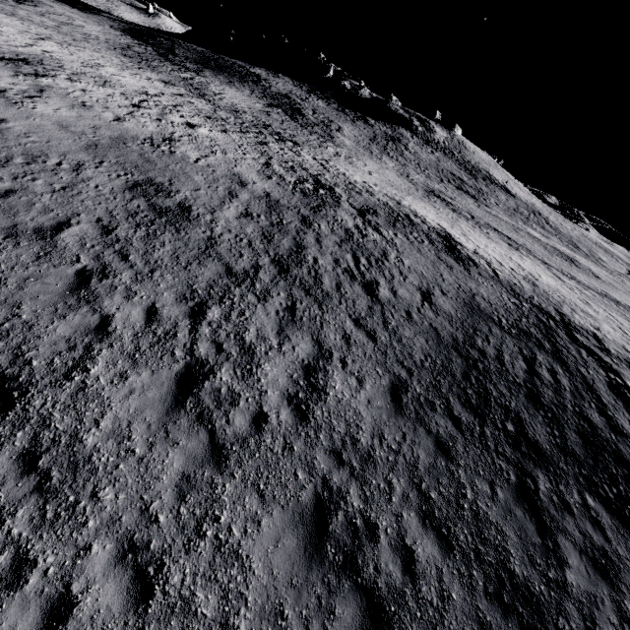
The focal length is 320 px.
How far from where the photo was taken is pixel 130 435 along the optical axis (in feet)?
20.5

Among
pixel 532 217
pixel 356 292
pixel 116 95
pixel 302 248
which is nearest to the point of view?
pixel 356 292

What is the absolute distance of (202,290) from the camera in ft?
31.4

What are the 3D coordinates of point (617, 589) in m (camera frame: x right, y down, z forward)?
(6.91, 6.26, 7.20)

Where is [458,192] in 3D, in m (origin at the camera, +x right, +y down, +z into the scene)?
(23.40, -20.02, 51.47)

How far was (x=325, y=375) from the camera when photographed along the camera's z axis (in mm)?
8977

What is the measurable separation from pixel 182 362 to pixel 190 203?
7.93m

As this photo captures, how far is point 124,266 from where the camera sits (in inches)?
360

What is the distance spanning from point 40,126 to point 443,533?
19.4 metres

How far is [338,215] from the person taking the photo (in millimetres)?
17781

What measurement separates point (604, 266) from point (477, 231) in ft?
127

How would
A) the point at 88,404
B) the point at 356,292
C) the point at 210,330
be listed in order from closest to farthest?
the point at 88,404 → the point at 210,330 → the point at 356,292

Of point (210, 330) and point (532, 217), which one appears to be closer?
point (210, 330)

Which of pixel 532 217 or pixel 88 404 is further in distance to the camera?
pixel 532 217

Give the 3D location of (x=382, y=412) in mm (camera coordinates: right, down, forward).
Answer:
(1868, 2713, 8727)

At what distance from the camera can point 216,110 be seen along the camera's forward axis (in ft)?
96.1

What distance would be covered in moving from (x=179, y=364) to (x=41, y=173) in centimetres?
885

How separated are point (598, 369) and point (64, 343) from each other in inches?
780

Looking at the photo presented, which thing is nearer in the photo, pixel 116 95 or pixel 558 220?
pixel 116 95

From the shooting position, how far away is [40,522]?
4961 mm

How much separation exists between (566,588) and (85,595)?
367 inches

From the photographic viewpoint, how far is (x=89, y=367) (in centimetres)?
683

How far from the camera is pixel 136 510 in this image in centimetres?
548
